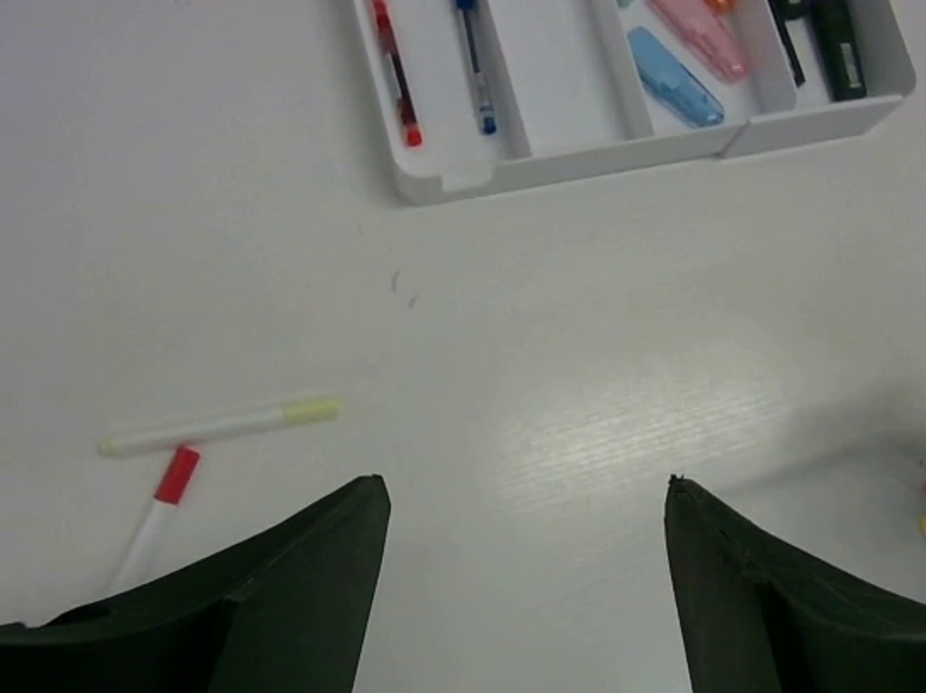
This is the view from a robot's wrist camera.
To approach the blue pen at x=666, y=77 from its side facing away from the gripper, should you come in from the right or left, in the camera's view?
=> right
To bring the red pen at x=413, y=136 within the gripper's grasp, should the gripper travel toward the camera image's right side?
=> no
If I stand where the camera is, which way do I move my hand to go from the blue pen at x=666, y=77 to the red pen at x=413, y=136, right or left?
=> left
